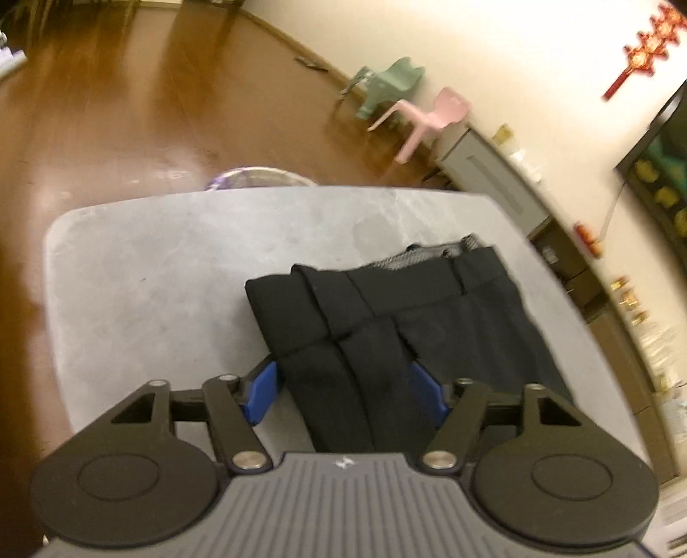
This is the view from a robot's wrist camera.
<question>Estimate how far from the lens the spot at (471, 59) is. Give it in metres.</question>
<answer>1.6 metres</answer>
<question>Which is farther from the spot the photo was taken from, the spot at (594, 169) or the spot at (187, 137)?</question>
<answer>the spot at (594, 169)</answer>
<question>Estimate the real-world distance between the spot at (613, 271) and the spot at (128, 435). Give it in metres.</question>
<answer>2.0 metres</answer>
